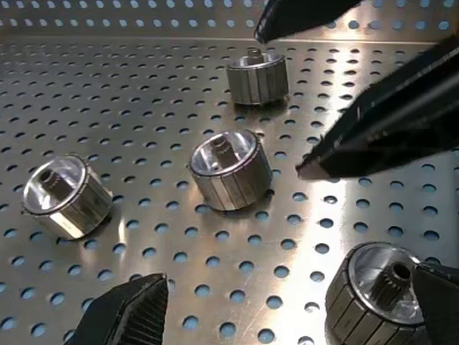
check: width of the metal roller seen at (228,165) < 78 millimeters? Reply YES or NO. YES
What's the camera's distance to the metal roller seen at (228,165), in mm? 211 millimeters
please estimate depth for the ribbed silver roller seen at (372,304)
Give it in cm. 14.5 centimeters
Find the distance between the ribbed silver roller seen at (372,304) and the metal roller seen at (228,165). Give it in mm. 99 millimeters
